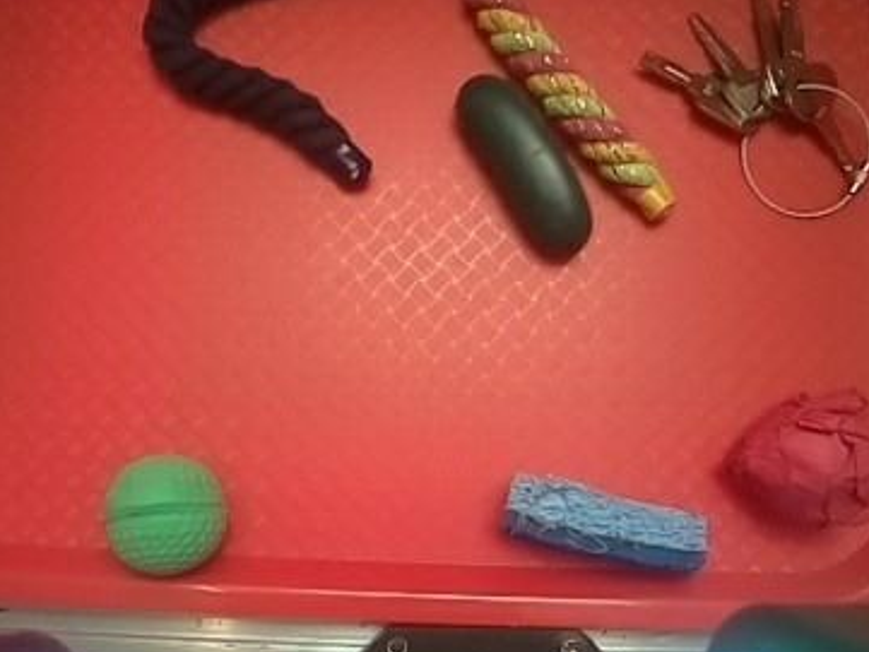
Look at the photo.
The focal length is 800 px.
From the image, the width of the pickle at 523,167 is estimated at 2.6 cm.
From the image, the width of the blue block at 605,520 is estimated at 2.0 cm.
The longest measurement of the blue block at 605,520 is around 6.6 cm.
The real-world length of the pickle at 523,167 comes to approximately 7.2 cm.
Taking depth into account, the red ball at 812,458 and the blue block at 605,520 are 7.1 cm apart.
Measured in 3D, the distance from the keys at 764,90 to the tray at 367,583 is 23.0 cm.
